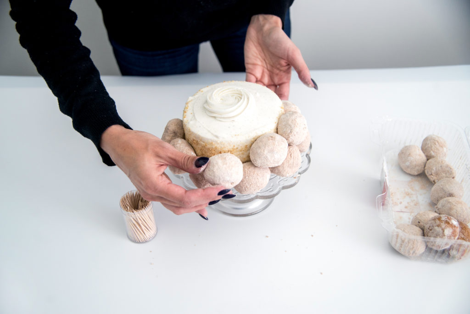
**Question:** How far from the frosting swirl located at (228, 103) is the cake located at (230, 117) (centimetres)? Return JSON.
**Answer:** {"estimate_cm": 2}

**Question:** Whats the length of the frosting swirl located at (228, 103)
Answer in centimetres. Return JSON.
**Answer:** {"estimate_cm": 7}

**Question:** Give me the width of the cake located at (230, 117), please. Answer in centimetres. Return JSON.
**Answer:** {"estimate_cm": 13}

